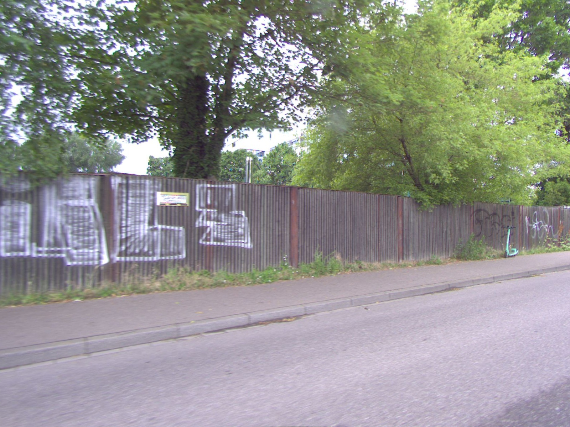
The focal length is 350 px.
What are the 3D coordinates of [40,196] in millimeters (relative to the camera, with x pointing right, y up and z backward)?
(-3988, 270, -5906)

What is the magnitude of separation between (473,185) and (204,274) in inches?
426

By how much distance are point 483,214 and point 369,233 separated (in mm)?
6361

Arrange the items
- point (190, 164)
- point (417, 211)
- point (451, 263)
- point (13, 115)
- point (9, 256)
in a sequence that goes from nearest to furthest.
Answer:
1. point (13, 115)
2. point (9, 256)
3. point (190, 164)
4. point (451, 263)
5. point (417, 211)

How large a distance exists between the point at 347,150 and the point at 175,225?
668 centimetres

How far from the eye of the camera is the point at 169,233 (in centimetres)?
693

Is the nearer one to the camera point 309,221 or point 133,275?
point 133,275

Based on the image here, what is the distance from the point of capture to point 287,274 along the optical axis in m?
7.81

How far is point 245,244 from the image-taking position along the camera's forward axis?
25.6ft

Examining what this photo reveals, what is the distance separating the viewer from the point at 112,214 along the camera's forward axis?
21.0ft

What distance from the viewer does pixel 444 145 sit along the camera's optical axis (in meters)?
8.16

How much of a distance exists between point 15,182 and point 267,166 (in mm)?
70675

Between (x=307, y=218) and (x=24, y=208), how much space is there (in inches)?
219

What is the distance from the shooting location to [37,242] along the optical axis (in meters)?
5.88

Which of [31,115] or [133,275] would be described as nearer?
[31,115]

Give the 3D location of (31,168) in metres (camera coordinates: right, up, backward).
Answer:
(-3.95, 0.68, -5.67)

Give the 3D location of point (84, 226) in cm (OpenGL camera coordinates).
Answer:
(-346, -22, -622)

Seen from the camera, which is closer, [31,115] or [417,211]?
[31,115]

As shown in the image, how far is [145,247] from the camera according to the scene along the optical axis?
263 inches

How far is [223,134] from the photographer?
8.19 meters

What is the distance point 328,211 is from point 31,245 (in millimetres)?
6222

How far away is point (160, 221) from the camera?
6.83 meters

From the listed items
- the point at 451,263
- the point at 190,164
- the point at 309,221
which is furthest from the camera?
the point at 451,263
